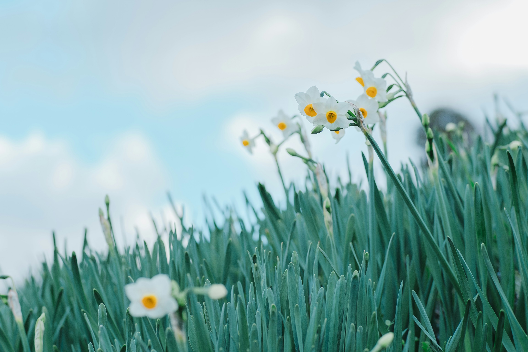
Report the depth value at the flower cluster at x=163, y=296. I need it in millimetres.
Approximately 238mm.

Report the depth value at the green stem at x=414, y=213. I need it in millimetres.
Approximately 361mm.

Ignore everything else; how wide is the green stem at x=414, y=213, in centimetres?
Approximately 0.6cm.

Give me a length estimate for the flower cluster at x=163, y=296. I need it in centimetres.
Approximately 5.8cm.

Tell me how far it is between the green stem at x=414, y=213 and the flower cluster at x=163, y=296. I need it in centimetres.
Approximately 22.9cm.

